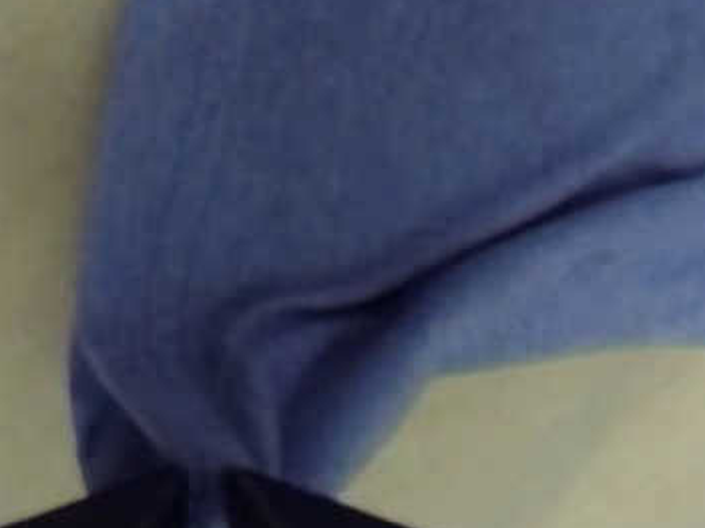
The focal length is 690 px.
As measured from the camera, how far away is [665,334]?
19.9 centimetres

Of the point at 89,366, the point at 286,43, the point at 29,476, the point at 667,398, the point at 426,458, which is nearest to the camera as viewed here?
the point at 286,43

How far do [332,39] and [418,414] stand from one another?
11.2 centimetres

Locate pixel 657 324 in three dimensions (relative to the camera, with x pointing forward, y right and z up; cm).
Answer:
(19.4, 9.3, -1.6)

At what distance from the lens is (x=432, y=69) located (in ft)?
0.420

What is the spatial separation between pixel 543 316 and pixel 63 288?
0.116m

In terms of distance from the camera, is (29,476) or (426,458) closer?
(29,476)

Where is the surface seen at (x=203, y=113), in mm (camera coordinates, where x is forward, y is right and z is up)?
(119, -26, 27)

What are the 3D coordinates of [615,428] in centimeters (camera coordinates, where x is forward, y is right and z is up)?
(23.8, 9.9, -5.8)

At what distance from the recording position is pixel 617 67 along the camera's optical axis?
0.456 feet

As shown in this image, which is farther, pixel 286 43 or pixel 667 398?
pixel 667 398

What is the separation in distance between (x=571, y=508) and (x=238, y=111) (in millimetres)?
226

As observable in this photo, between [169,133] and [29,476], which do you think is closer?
[169,133]

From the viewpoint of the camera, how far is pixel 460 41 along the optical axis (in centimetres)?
12.6

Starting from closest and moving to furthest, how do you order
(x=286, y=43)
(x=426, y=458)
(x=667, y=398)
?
1. (x=286, y=43)
2. (x=426, y=458)
3. (x=667, y=398)

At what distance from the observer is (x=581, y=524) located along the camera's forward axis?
11.20 inches

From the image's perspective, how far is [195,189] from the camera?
12.6 cm

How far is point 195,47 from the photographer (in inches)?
4.39

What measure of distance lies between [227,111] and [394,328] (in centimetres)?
6.4

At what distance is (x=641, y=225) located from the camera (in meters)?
0.164

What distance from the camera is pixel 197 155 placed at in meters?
0.123

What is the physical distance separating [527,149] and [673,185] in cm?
4.9
